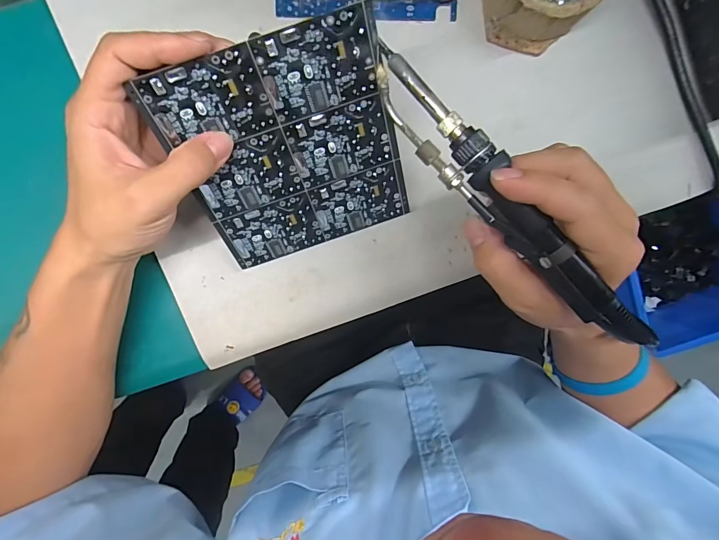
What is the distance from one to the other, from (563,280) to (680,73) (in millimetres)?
220

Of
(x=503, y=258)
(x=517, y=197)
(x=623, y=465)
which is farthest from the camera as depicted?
(x=623, y=465)

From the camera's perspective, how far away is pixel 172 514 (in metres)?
0.289

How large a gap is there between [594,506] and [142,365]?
0.341 metres

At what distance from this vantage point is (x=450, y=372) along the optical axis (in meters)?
0.426

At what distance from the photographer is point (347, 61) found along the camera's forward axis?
8.50 inches

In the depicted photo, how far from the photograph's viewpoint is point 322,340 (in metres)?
0.519

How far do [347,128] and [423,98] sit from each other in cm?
5.9

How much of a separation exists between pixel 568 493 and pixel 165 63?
35.0 centimetres

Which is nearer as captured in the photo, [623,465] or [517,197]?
[517,197]

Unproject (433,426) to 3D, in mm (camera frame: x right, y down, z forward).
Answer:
(71, 149, 358)

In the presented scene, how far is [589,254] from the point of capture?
0.201 m

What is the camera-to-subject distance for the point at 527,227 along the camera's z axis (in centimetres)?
20.4

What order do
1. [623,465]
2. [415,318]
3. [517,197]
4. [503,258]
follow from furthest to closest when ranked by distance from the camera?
[415,318], [623,465], [503,258], [517,197]

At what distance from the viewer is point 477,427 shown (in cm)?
34.0

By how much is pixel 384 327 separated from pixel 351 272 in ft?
0.707

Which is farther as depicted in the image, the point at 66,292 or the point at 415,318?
the point at 415,318

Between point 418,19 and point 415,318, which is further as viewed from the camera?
point 415,318

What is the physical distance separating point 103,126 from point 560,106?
1.026 ft

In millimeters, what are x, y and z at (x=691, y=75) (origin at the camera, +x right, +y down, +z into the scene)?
(252, -148, 287)

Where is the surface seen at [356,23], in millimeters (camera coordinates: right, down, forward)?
(-1, -134, 205)

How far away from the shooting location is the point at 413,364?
0.430 m

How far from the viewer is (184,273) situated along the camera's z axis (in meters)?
0.301
